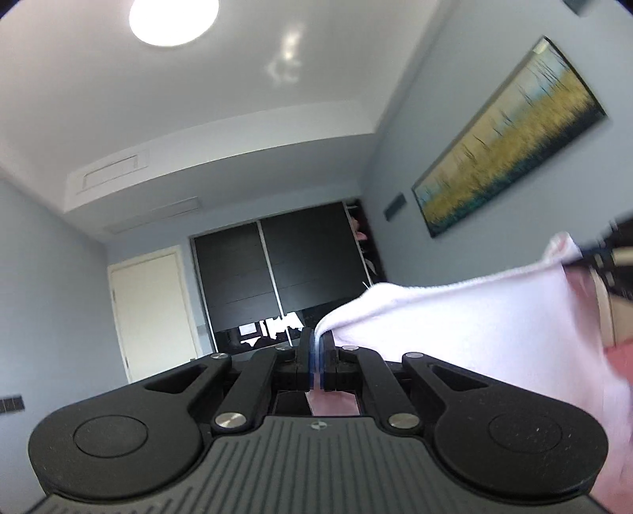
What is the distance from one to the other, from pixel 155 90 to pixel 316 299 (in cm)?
220.8

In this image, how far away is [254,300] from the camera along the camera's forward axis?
267.7 centimetres

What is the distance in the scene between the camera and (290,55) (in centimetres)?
158.8

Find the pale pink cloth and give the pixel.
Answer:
[475, 324]

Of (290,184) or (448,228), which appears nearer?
(448,228)

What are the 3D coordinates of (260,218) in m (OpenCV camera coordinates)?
(-0.572, -0.449, 2.862)

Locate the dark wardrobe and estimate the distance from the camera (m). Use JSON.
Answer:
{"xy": [284, 272], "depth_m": 2.777}

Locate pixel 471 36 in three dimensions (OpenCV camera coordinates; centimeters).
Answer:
(75.9, -112.9, 99.2)

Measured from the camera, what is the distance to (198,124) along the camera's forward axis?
1974mm

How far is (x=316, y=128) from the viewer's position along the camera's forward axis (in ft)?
6.976

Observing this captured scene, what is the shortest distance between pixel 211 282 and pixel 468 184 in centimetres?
227.6

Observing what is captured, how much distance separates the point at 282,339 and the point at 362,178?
5.727ft

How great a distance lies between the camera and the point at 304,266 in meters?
2.820

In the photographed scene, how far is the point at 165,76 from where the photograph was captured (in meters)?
1.404

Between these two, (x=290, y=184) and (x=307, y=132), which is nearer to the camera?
(x=307, y=132)

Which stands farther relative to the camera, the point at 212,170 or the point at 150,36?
the point at 212,170

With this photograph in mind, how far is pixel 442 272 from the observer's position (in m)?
1.938

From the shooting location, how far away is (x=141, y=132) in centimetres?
179.0

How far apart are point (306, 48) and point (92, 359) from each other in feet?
9.110
